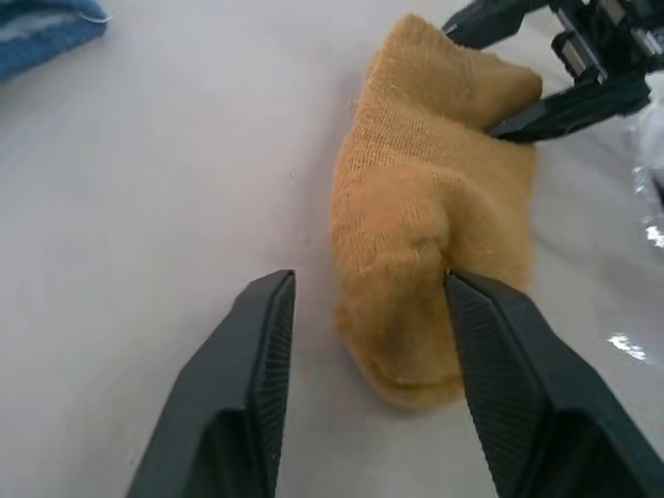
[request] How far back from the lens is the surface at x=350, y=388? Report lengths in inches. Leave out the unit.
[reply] 4.0
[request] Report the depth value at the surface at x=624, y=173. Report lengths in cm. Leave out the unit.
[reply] 25.7
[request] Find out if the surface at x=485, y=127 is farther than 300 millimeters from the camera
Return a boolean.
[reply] False
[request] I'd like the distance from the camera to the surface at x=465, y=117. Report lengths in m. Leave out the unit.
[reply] 0.182
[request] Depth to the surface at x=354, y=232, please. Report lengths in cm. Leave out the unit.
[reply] 11.1
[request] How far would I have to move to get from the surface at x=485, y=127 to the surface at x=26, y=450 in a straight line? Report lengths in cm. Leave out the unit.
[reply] 19.5
